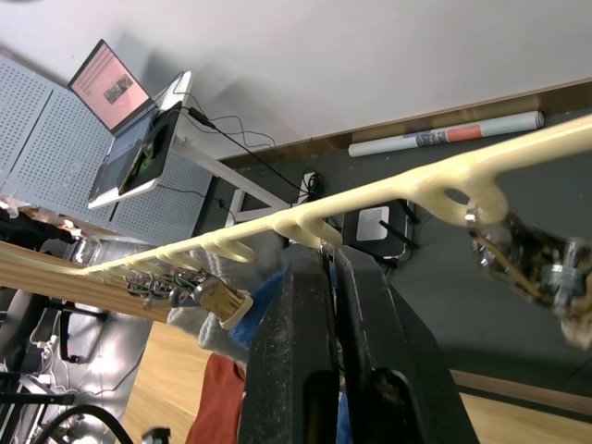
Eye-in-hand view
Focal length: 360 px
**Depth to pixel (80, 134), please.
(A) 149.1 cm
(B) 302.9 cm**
A

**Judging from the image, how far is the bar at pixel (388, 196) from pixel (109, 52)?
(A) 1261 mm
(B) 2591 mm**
A

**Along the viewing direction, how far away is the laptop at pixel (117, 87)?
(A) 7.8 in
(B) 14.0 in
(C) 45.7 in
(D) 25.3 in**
C

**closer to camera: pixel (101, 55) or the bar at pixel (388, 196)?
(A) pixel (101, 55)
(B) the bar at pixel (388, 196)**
B

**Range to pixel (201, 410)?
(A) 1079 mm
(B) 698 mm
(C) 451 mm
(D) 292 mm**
C

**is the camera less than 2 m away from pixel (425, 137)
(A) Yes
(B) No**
A

